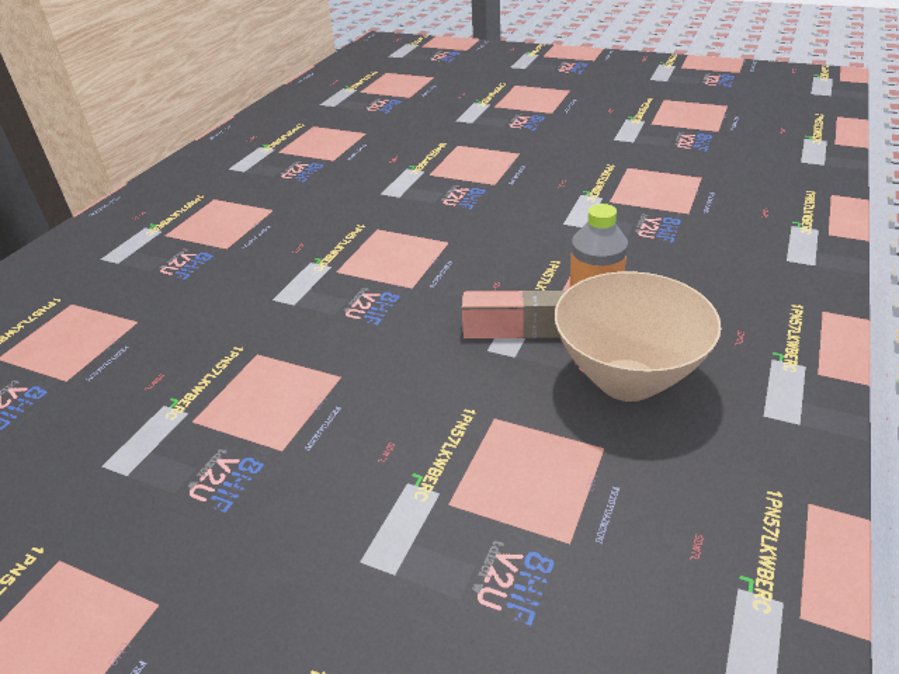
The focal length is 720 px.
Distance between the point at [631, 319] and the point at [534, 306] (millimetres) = 104 mm
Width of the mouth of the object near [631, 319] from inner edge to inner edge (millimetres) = 152 mm
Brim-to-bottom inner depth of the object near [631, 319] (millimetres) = 81 mm
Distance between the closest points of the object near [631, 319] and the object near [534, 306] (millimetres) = 21 mm
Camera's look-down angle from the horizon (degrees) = 39 degrees
